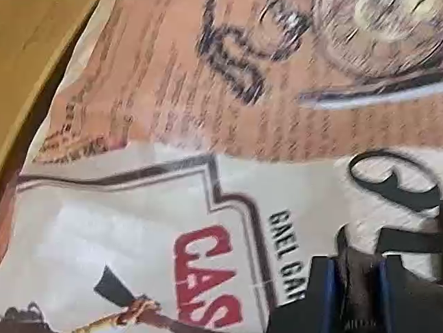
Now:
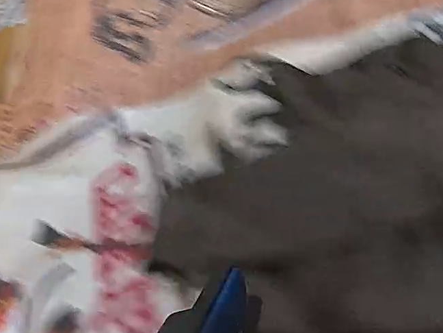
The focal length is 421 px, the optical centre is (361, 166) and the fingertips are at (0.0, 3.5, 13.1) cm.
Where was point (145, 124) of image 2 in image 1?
[245, 182]
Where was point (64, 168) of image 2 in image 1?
[140, 208]
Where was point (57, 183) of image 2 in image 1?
[130, 225]
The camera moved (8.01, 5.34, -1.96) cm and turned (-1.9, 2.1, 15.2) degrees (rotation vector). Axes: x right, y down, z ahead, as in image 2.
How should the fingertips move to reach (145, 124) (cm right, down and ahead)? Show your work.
In image 1: (245, 182)
Lens distortion: too large to triangulate
Estimated depth ≈ 28.6 cm
Right of the camera ≈ -16.3 cm
Down from the camera ≈ -3.1 cm
Offset = (right, down, depth) − fingertips = (-16.3, -3.1, 28.6) − (0.0, 3.5, 13.1) = (-16.3, -6.6, 15.5) cm
Between the fingers? no
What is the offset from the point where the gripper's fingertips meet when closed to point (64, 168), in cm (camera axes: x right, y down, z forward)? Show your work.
In image 1: (140, 208)
Lens distortion: too large to triangulate
Estimated depth ≈ 25.8 cm
Right of the camera ≈ -22.2 cm
Down from the camera ≈ 0.2 cm
Offset = (right, down, depth) − fingertips = (-22.2, 0.2, 25.8) − (0.0, 3.5, 13.1) = (-22.2, -3.3, 12.7) cm
Between the fingers? no
